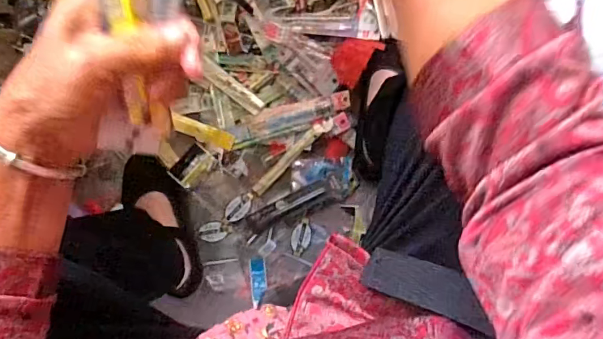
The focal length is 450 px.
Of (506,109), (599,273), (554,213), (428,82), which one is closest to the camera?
(599,273)

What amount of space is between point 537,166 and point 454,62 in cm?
6.3

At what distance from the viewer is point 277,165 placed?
71.1cm

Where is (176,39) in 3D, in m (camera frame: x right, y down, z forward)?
(-0.067, -0.070, 0.238)

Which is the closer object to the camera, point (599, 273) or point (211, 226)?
point (599, 273)

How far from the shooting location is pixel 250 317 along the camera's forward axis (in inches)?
14.43

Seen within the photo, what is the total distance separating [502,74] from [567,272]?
92 millimetres

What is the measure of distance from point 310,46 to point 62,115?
50.8 centimetres

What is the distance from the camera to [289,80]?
2.300 feet

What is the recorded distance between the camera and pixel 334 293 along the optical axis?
0.354 meters

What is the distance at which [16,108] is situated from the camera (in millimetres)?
229

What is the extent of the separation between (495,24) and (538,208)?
0.088 meters

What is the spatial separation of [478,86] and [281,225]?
530 mm

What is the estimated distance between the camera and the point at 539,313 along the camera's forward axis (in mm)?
174

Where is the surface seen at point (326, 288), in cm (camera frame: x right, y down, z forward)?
(2.0, 9.5, 35.5)

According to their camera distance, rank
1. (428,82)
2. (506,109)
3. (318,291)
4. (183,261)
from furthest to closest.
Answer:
(183,261) > (318,291) > (428,82) > (506,109)

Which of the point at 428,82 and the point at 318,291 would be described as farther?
the point at 318,291

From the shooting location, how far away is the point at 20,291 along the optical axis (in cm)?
25.1

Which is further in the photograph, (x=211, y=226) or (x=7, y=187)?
(x=211, y=226)

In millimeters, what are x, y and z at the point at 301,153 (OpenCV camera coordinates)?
(0, -25, 704)

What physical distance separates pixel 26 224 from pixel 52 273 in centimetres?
4.3

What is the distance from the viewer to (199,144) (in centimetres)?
69.5

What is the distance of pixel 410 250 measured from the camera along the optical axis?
0.317 meters
